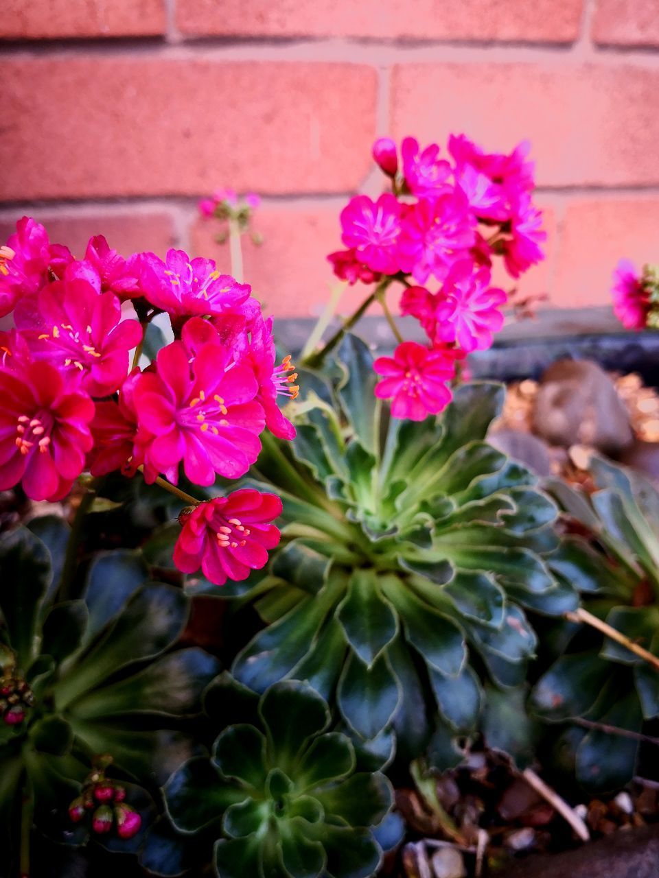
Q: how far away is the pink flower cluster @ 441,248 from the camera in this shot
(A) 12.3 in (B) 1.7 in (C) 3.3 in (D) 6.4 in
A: (A) 12.3 in
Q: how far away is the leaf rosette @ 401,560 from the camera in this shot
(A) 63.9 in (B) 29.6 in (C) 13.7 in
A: (C) 13.7 in
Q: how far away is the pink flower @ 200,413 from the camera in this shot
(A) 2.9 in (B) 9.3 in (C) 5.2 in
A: (B) 9.3 in
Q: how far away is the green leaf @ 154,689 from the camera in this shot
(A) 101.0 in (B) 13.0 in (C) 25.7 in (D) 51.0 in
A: (B) 13.0 in
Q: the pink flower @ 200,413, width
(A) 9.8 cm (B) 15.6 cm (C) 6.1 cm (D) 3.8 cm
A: (D) 3.8 cm
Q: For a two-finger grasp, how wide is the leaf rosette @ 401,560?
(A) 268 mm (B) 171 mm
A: (B) 171 mm
